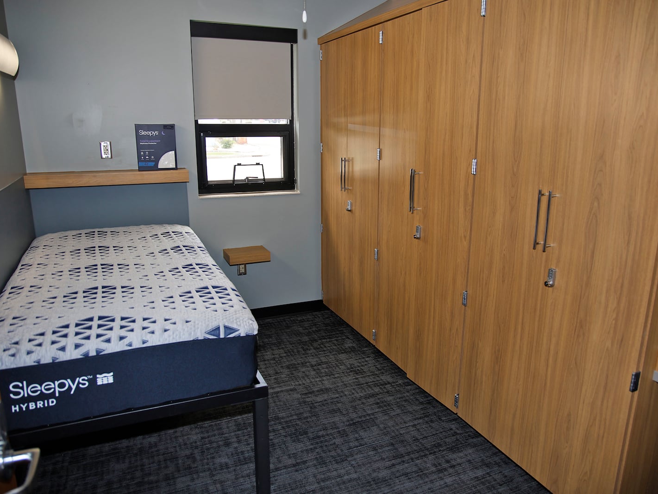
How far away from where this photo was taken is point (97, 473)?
231cm

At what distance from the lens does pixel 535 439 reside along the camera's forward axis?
83.8 inches

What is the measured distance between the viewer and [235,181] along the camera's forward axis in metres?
4.06

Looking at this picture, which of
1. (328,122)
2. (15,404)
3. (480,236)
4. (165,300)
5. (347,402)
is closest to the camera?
(15,404)

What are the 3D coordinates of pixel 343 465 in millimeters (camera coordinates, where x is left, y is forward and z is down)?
(-73, 2352, 1060)

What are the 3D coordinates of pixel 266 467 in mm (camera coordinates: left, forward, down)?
(240, 1896, 857)

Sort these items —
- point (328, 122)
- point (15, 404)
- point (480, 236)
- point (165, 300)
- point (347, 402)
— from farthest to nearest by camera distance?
1. point (328, 122)
2. point (347, 402)
3. point (480, 236)
4. point (165, 300)
5. point (15, 404)

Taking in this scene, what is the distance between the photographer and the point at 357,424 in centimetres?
268

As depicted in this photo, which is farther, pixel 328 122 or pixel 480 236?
pixel 328 122

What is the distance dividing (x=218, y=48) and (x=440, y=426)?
3.10 meters

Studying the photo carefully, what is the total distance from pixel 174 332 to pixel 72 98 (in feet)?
7.99

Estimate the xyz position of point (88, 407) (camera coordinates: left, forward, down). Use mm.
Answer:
(817, 1678, 543)

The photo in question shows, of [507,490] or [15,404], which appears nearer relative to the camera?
[15,404]

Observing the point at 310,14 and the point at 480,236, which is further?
the point at 310,14

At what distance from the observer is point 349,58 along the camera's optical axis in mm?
3472

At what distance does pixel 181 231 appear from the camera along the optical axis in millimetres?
3351

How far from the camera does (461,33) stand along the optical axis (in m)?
2.35

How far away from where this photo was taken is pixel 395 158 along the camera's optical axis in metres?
3.02

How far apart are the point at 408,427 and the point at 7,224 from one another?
7.77 ft

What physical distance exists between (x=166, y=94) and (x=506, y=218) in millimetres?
2663

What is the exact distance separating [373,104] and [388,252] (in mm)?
981

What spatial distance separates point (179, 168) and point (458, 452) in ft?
8.87

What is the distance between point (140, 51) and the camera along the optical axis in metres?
3.51
